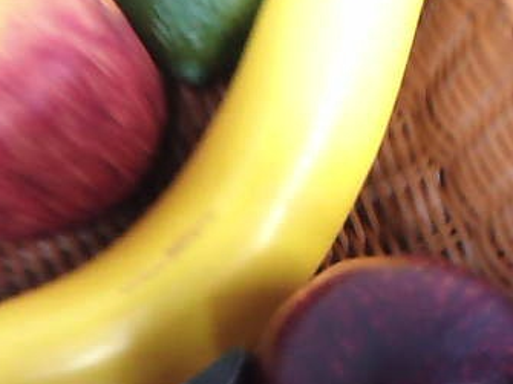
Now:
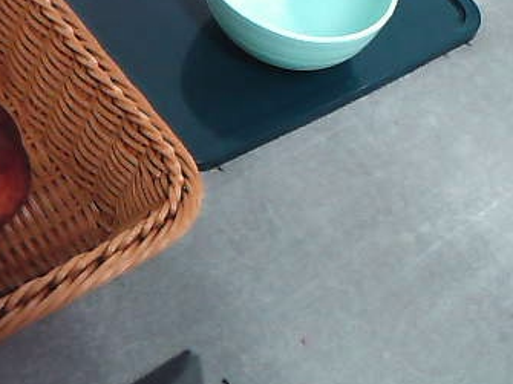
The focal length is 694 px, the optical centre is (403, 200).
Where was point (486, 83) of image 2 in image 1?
out of view
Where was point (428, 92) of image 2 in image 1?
out of view
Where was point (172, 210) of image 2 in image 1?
out of view
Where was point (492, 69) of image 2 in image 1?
out of view
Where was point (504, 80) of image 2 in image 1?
out of view
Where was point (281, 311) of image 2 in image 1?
out of view
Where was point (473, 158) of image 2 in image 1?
out of view
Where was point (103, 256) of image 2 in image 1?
out of view
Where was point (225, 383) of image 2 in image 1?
out of view
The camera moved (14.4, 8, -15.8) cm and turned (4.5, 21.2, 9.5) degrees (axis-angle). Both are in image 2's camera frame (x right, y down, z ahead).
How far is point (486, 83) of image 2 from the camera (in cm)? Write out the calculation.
In image 1: out of view, so can't triangulate
Depth ≈ 49.9 cm
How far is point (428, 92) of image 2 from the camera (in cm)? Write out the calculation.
In image 1: out of view, so can't triangulate
Depth ≈ 47.7 cm
